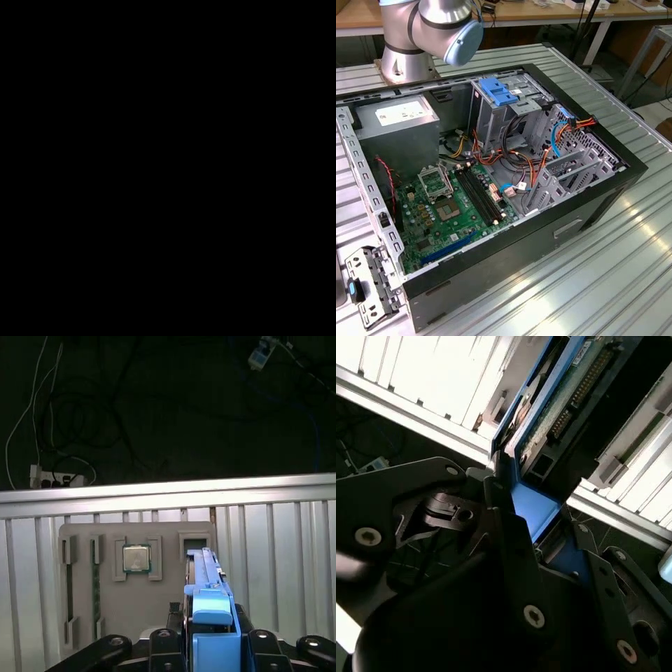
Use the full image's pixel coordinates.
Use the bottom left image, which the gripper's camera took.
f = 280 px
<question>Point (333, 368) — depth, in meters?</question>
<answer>1.198 meters</answer>
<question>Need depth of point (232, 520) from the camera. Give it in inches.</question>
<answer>15.0 inches</answer>
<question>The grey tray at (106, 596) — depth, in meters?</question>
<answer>0.377 meters</answer>
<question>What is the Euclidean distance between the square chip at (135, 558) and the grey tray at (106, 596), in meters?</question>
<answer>0.067 meters</answer>
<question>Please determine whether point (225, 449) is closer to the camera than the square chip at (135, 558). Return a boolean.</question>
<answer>False</answer>
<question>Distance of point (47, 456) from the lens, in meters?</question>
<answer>1.248 meters</answer>
